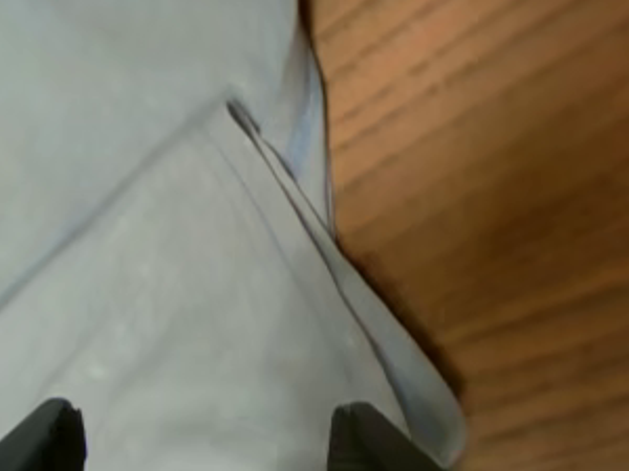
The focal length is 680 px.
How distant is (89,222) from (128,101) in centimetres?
4.3

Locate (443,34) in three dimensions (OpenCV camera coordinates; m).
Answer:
(0.034, -0.054, 0.187)

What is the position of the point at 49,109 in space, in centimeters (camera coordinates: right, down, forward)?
(-8.8, -4.2, 21.4)

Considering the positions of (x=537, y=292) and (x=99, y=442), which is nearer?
(x=537, y=292)

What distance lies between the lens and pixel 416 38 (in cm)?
18.9

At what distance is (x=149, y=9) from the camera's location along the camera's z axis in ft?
0.66

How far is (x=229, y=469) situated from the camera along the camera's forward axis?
0.729ft

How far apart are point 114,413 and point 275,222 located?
0.289ft

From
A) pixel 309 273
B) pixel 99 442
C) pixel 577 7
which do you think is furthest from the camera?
pixel 99 442

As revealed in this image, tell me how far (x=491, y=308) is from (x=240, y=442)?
0.288ft

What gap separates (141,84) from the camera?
0.21 meters

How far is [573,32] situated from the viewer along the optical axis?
18.1 centimetres

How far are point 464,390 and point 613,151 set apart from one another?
7.5 cm

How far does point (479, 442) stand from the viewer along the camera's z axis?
20.5cm

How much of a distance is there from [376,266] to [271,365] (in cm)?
4.5

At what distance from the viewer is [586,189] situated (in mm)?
187

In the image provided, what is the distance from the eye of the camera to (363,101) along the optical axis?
194 millimetres

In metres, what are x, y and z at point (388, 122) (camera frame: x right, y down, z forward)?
(0.020, -0.032, 0.194)

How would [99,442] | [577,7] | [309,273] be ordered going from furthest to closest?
[99,442] > [309,273] > [577,7]

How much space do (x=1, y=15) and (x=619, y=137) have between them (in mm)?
189

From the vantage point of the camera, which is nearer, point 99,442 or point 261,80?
point 261,80

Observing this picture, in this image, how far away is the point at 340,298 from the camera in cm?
20.5

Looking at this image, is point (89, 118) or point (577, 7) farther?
point (89, 118)
